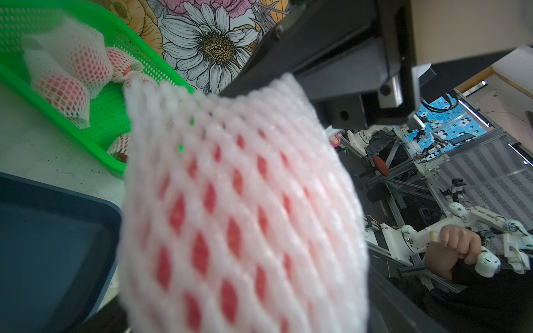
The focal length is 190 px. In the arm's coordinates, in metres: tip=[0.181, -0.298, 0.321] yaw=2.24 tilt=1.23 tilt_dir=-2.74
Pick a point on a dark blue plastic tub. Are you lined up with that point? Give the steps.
Dark blue plastic tub: pixel (60, 227)
Where the gripper would land if lowered vertically: (141, 303)
Gap right in the picture ≈ -0.139 m
Gap up in the picture ≈ 0.083 m
Picture right, in the arm's axes = (cos(yaw), sin(yaw)) = (cos(2.24), sin(2.24)) = (-0.620, 0.784)
Picture up, in the arm's axes = (-sin(yaw), cos(yaw)) = (-0.784, -0.620)
Move = gap right × picture right + gap up × picture up = -0.139 × (-0.620, 0.784) + 0.083 × (-0.784, -0.620) = (0.021, -0.160) m
Target = tip + move = (0.181, -0.298) + (0.021, -0.160) = (0.202, -0.458) m
Distance to move = √(0.021² + (-0.160)²) = 0.161 m
Lined up (within 0.02 m)? 0.161 ≥ 0.02, so no
